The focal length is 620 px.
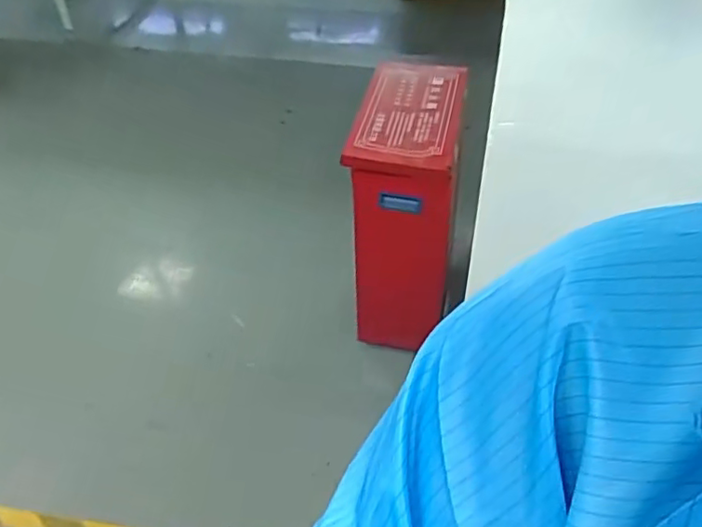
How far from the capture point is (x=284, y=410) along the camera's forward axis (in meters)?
1.579

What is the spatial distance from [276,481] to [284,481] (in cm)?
2.2

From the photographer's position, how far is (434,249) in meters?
1.232

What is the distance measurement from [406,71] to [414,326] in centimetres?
54.0

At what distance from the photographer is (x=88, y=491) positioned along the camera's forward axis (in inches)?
62.36

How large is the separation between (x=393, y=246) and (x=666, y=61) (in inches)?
24.37

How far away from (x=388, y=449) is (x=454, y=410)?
3.6 cm

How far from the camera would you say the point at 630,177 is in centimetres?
80.4

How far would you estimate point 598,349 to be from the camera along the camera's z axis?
180 mm

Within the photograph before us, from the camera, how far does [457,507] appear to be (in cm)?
21.6

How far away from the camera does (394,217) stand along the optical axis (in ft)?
3.775

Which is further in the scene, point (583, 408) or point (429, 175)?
point (429, 175)

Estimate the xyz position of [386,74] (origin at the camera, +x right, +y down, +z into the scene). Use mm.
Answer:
(69, -369, 1222)

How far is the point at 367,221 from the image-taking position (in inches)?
46.20

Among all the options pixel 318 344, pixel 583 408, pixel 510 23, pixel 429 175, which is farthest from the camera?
pixel 318 344

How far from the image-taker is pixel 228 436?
5.332 feet

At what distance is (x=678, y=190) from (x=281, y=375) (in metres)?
1.043

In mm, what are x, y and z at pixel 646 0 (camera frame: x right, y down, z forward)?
(308, -274, 645)

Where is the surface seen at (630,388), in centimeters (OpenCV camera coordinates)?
(8.0, 3.6, 17.6)

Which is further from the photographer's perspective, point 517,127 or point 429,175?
point 429,175

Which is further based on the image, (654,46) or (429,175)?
(429,175)

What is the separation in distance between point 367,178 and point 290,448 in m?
0.847

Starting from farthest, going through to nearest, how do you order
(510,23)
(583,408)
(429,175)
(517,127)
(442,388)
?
1. (429,175)
2. (517,127)
3. (510,23)
4. (442,388)
5. (583,408)
